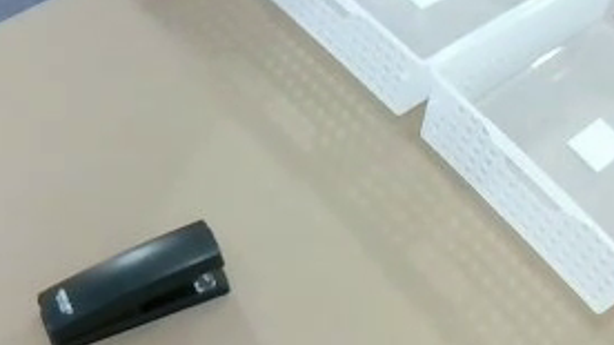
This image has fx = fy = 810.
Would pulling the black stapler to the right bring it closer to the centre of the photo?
yes
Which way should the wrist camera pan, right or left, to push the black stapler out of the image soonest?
right
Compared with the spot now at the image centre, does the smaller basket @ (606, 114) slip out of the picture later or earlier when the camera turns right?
later
